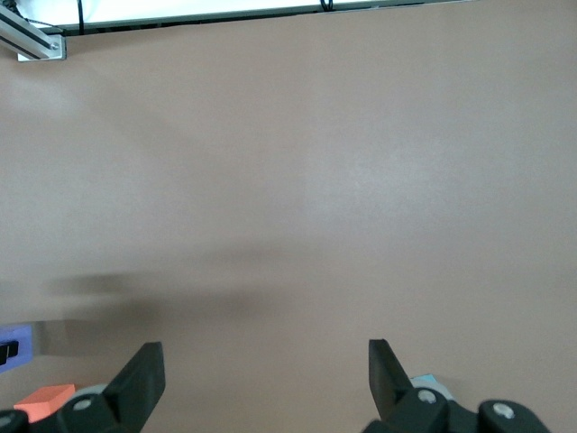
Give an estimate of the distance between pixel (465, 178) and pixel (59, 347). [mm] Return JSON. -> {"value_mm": 755}
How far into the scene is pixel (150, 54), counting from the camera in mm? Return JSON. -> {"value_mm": 590}
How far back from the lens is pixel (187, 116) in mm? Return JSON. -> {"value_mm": 588}
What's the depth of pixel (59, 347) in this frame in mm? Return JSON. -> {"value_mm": 615}
